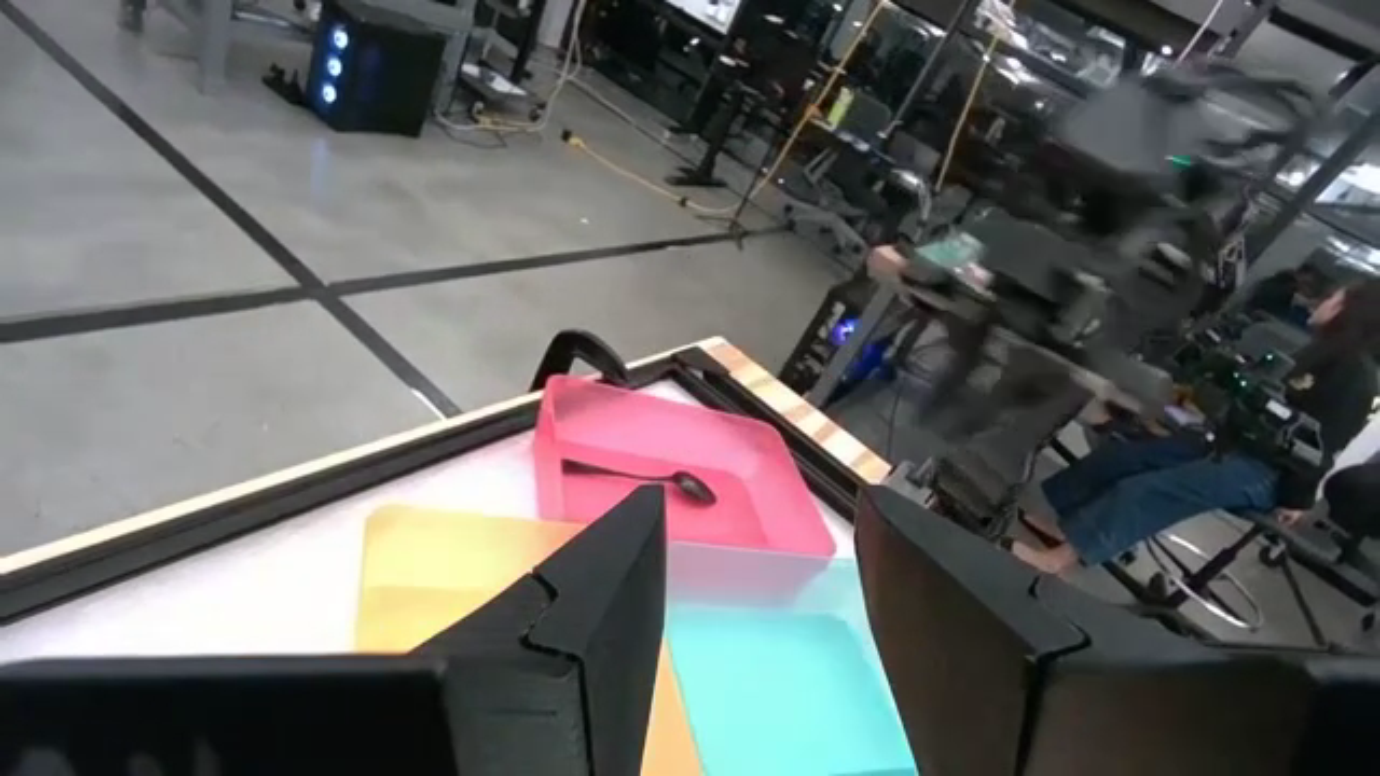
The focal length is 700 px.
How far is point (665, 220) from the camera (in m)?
3.890
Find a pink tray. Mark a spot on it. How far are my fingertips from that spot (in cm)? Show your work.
Where the fingertips would meet: pixel (761, 516), depth ≈ 11.0 cm
Pink tray: pixel (619, 430), depth ≈ 69.3 cm
Forward = object depth - fingertip depth = 69.3 - 11.0 = 58.3 cm
Right of the fingertips ≈ -8.6 cm
Down from the fingertips ≈ 1.6 cm
Straight-line distance = √(forward² + right² + down²) = √(58.3² + (-8.6)² + 1.6²) = 59.0 cm
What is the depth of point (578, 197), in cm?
358.2
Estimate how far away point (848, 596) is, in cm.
64.4
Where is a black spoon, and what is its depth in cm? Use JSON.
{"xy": [697, 492], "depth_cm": 68.8}
